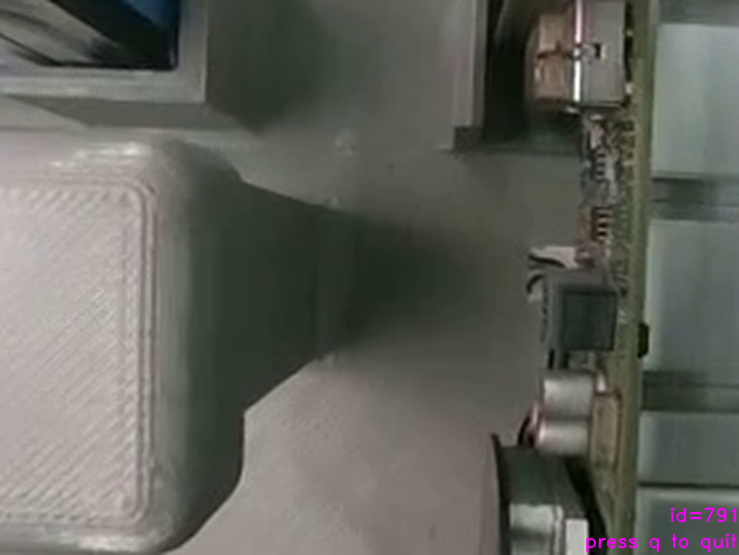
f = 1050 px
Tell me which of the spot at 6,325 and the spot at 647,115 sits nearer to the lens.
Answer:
spot at 6,325
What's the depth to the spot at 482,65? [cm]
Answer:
16.6
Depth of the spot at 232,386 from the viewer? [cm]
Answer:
8.1
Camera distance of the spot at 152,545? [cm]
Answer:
7.2
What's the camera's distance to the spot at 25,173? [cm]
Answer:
7.0
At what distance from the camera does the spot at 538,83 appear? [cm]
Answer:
14.5
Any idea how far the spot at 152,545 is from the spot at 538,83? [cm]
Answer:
9.4
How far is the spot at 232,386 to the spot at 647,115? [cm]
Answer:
7.2
